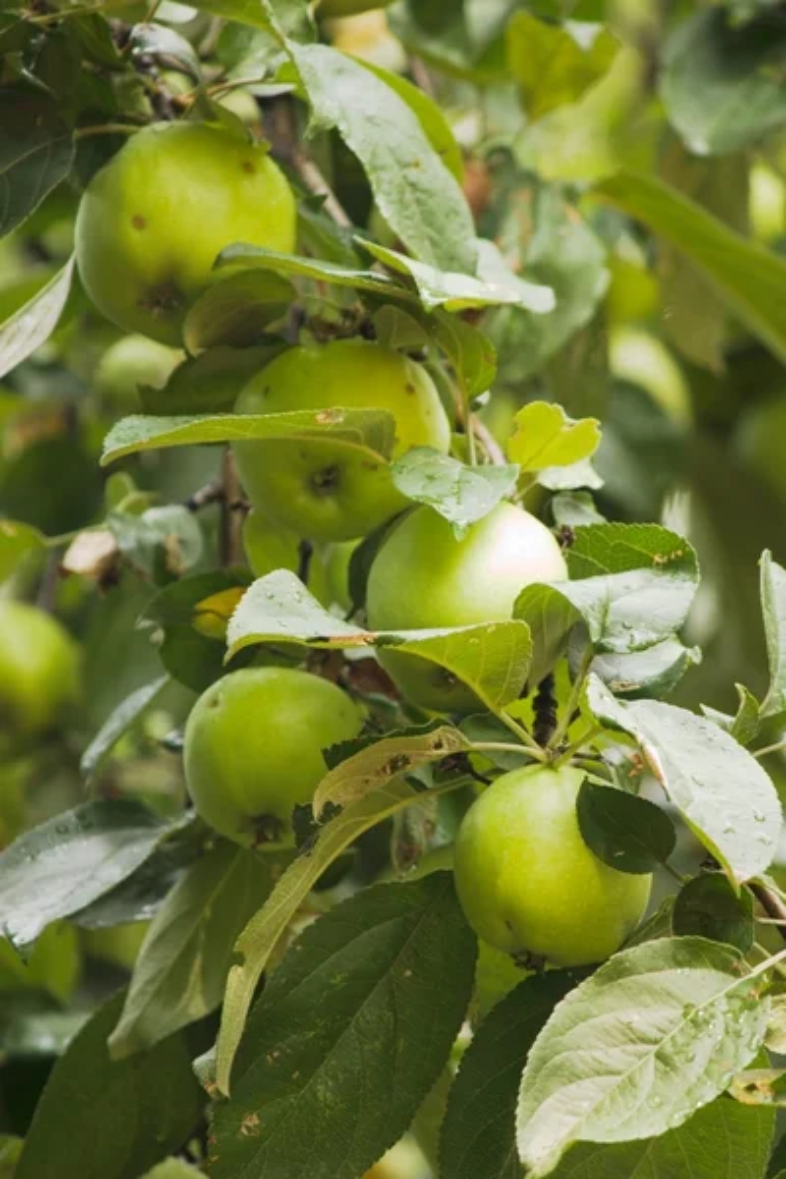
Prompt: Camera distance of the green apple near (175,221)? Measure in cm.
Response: 73.1 cm

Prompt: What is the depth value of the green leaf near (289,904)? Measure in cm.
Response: 65.8 cm

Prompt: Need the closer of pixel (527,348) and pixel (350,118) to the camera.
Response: pixel (350,118)

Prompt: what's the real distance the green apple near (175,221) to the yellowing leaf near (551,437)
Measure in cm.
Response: 13.6 cm

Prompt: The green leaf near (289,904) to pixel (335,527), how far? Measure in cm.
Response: 13.1 cm

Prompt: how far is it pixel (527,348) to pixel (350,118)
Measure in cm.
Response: 27.7 cm

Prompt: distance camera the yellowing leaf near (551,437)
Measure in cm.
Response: 72.3 cm

